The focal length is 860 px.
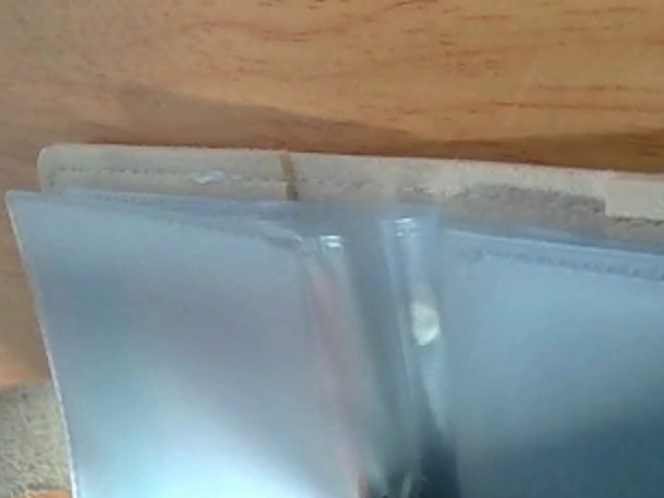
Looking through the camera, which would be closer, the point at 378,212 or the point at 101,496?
the point at 378,212

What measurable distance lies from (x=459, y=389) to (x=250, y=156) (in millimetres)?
41

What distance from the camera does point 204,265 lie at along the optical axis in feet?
0.336

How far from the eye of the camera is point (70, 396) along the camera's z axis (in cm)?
13.4

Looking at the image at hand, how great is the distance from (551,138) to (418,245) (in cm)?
1.6

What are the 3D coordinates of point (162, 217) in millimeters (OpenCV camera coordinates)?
(-20, -4, 107)

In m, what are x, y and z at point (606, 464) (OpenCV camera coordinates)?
(0.024, 0.019, 0.072)

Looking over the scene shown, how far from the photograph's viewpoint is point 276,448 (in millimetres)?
102

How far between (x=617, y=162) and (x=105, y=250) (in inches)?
2.81

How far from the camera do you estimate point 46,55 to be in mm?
139

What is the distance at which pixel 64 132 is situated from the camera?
0.463 feet

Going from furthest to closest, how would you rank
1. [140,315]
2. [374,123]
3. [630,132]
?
[140,315], [374,123], [630,132]

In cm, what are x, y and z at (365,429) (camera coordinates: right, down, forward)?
(0.4, 1.9, 9.0)

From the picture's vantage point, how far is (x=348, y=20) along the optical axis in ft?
0.294

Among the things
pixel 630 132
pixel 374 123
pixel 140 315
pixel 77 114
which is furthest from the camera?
pixel 77 114

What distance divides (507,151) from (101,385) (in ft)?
0.244

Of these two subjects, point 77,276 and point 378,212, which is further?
point 77,276

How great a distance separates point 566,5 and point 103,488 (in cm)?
10.1

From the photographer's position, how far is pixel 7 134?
0.516ft

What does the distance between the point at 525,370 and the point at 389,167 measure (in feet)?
0.083

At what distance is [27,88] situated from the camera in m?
0.147

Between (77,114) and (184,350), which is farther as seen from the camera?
(77,114)

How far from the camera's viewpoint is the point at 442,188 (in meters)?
0.083
